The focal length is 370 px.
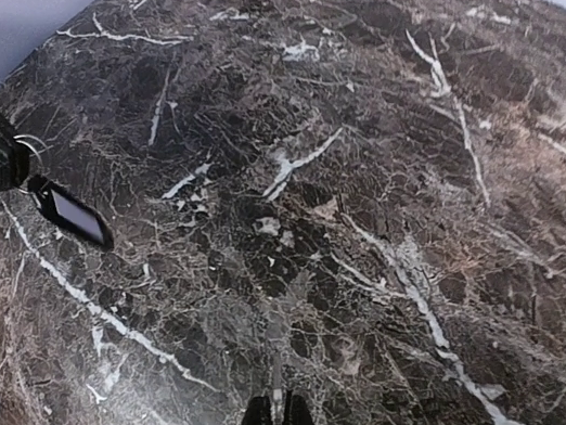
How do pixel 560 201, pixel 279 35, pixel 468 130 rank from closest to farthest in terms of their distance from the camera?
pixel 560 201, pixel 468 130, pixel 279 35

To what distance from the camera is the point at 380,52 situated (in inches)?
10.66

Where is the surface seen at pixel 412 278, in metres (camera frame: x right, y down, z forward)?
(0.069, 0.035, 0.188)

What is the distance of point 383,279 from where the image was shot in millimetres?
191

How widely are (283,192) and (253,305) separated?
7.1 centimetres

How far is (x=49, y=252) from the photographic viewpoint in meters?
0.246

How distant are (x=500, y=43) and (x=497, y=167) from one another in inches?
5.23

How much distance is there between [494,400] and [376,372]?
65mm

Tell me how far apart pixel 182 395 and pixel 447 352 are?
0.465ft

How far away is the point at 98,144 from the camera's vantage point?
287 millimetres

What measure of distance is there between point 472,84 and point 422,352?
7.60 inches

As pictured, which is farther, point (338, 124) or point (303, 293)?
point (338, 124)

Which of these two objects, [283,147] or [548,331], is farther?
[283,147]

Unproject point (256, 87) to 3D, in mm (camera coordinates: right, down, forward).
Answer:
(-20, -97, 277)

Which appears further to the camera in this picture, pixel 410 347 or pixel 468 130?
pixel 468 130

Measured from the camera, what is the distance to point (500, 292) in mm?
173

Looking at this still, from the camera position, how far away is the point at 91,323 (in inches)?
8.32

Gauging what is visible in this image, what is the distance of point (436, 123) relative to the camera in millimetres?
230

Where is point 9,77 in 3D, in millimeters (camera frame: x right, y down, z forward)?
(-398, -201, 416)

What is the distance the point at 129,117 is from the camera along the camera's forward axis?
11.57 inches

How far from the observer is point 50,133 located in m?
0.315

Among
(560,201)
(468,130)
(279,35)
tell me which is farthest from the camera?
(279,35)
